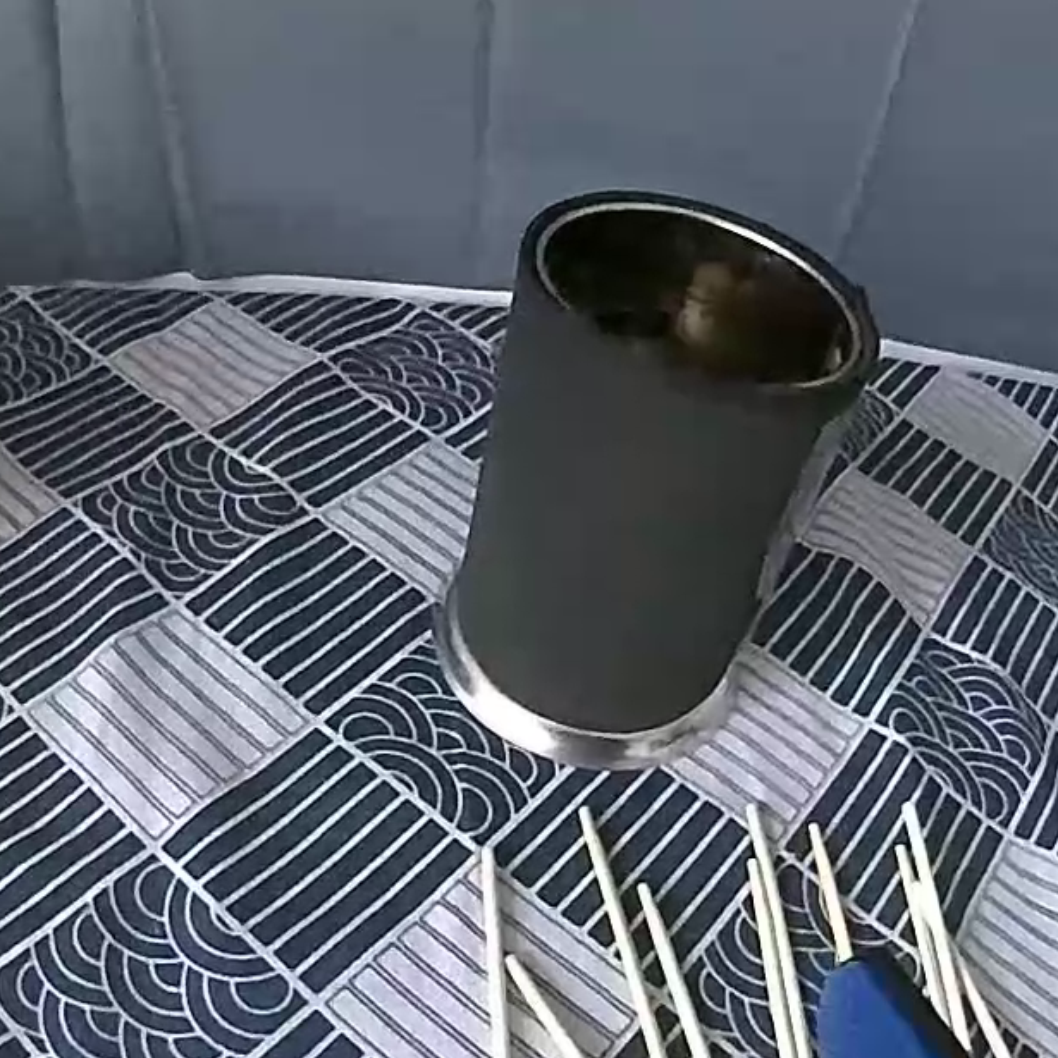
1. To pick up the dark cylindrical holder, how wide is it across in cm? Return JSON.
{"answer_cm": 9.2}
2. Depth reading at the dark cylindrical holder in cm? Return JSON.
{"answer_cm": 26.4}
